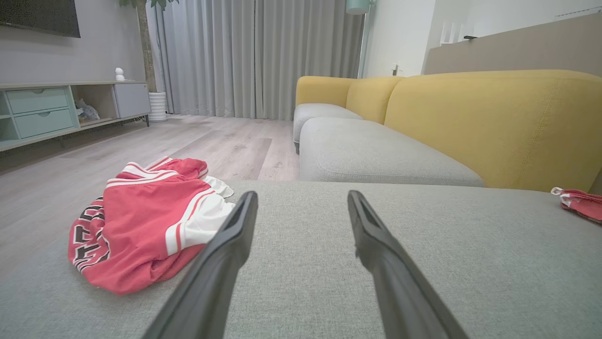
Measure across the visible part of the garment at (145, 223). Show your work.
Actual span ≈ 22.5 cm
Opposite edges: (88, 281), (206, 163)
Apparent span = √((206 − 88)² + (281 − 163)²) = 167 px
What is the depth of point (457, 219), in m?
0.36
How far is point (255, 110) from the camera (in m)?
3.59
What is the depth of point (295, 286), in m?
0.23
